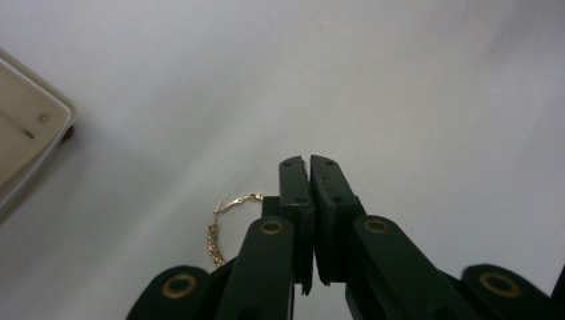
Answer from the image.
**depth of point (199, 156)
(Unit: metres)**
0.165 metres.

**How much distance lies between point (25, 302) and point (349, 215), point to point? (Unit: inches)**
6.4 inches.

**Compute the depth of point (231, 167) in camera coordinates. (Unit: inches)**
6.5 inches.

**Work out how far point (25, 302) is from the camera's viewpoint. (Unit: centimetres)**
13.8 centimetres.

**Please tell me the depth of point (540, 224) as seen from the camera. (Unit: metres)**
0.158 metres.

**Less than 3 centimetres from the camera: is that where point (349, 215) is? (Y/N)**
N.

